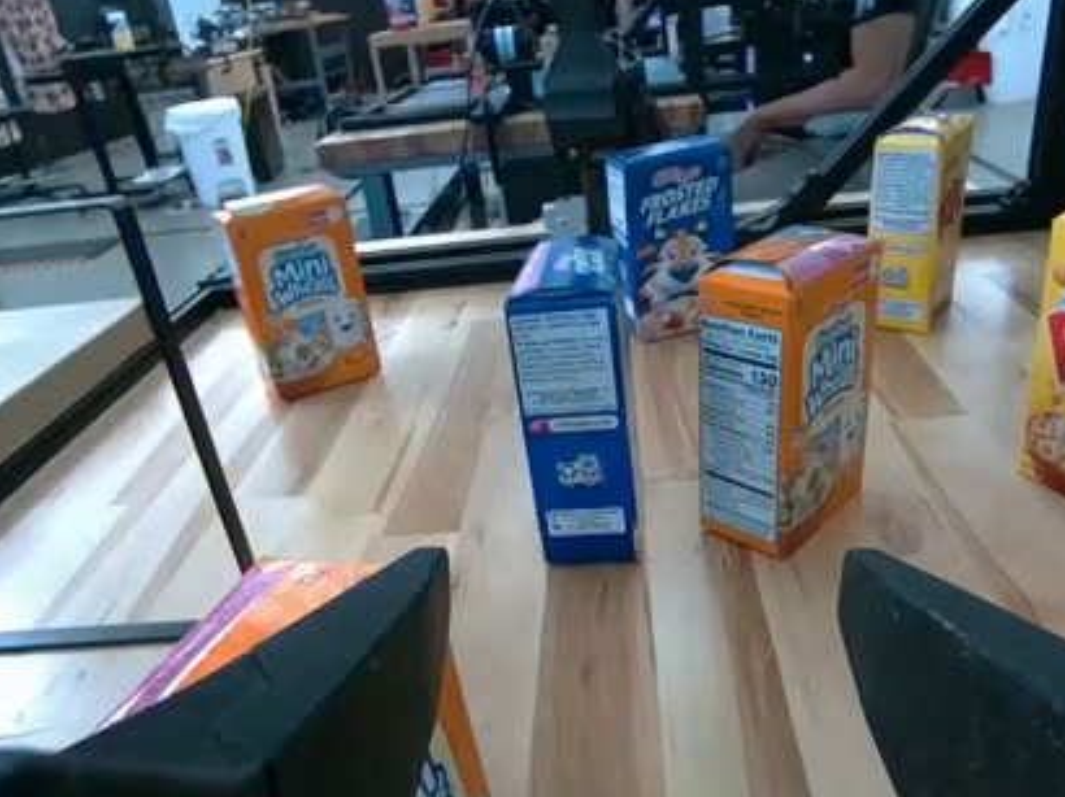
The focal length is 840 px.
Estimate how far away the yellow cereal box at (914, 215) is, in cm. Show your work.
Physical span ≈ 13.4 cm
Opposite edges: (901, 330), (927, 114)
Span in pixels = √((927 − 901)² + (330 − 114)²) = 218 px
Distance = focal length × physical span / span in pixels = 840 × 13.4 / 218 = 51.6 cm
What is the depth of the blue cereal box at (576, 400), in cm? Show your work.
Physical span ≈ 4.3 cm
Opposite edges: (520, 405), (629, 396)
Span in pixels = √((629 − 520)² + (405 − 396)²) = 109 px
Distance = focal length × physical span / span in pixels = 840 × 4.3 / 109 = 33.1 cm
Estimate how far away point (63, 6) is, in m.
4.389
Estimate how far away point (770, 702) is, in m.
0.292
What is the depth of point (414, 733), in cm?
9.0
